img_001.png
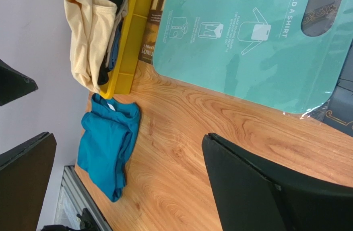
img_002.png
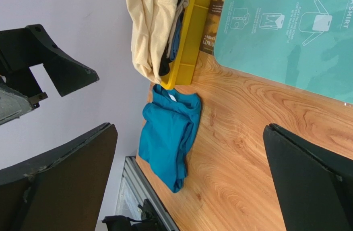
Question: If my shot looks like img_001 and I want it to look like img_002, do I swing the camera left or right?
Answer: left

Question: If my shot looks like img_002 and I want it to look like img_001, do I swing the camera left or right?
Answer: right

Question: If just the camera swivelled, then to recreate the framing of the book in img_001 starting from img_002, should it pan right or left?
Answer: right

